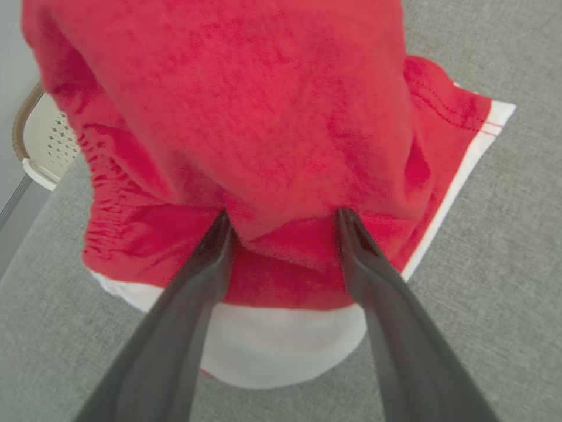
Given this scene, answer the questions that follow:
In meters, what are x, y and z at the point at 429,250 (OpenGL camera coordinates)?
(0.064, -0.017, -0.123)

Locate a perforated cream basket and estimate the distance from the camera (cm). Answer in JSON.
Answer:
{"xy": [45, 140], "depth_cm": 40.2}

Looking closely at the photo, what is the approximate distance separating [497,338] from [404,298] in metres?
0.08

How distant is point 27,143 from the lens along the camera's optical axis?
0.38m

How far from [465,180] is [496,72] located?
0.211ft

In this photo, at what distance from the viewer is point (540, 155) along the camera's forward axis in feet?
0.42

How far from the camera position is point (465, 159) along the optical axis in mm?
123

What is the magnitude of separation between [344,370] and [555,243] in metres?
0.10

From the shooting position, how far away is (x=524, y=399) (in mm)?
112

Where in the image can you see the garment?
(250,116)

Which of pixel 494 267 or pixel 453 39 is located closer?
pixel 494 267

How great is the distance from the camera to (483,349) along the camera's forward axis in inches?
4.54

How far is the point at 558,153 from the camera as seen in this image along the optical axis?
12.9 centimetres

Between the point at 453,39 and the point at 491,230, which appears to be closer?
the point at 491,230

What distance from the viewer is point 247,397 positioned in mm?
118

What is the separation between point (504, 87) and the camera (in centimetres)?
13.7

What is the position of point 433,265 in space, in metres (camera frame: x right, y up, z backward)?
(0.064, -0.023, -0.122)

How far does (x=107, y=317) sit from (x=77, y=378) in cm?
3.1
